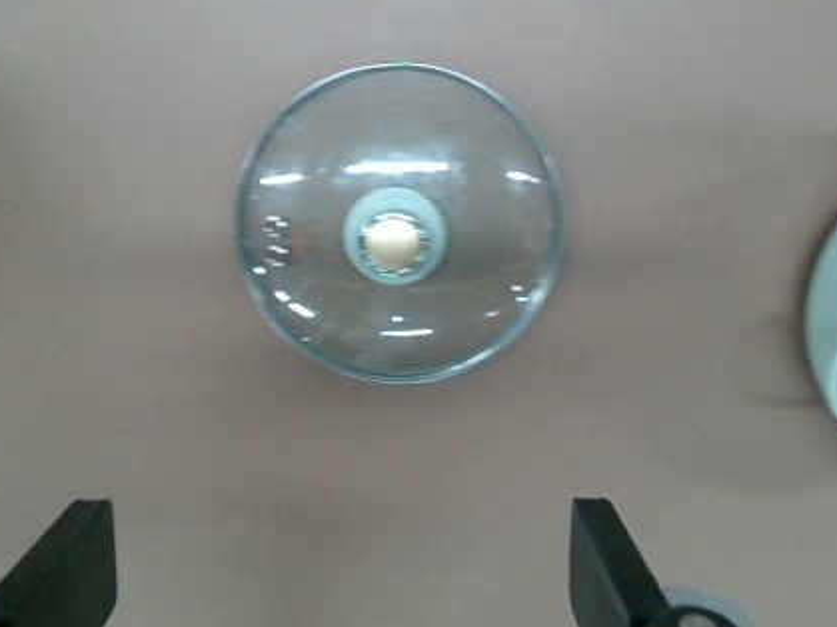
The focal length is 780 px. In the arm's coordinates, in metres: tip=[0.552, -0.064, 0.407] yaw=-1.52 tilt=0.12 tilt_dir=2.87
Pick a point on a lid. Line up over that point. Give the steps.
Lid: pixel (398, 200)
Going straight down, the gripper lands at: (401, 193)
Error right in the picture ~ -0.002 m
Error up in the picture ~ -0.005 m
Picture right, in the arm's axes = (cos(yaw), sin(yaw)) = (cos(-1.52), sin(-1.52)) = (0.051, -0.999)
Picture up, in the arm's axes = (-sin(yaw), cos(yaw)) = (0.999, 0.051)
Move = error right * picture right + error up * picture up = -0.002 * (0.051, -0.999) + (-0.005) * (0.999, 0.051) = (-0.005, 0.002) m
Goal = tip + move = (0.552, -0.064) + (-0.005, 0.002) = (0.547, -0.062) m
Length of the move = sqrt((-0.005)**2 + 0.002**2) = 0.005 m
Lined up before the move (within 0.02 m)? 0.005 < 0.02, so yes
